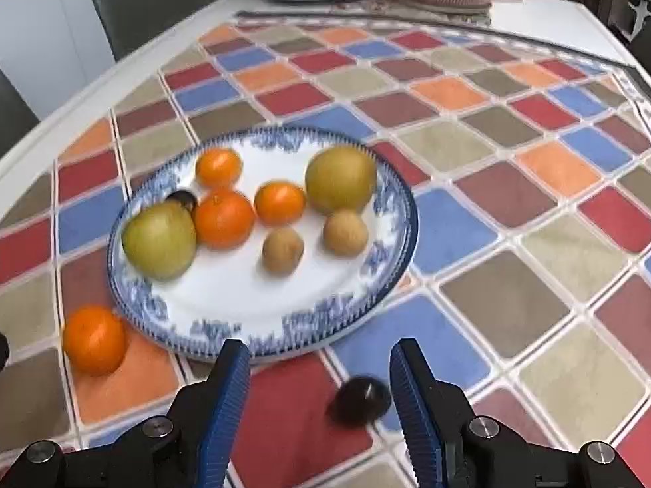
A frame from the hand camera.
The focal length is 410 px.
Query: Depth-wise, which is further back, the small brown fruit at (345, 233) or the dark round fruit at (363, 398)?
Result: small brown fruit
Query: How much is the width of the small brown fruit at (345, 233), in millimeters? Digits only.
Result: 28
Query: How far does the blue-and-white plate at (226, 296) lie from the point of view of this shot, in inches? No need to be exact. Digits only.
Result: 10
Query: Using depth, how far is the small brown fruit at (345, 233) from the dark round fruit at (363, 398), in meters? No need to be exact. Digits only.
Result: 0.10
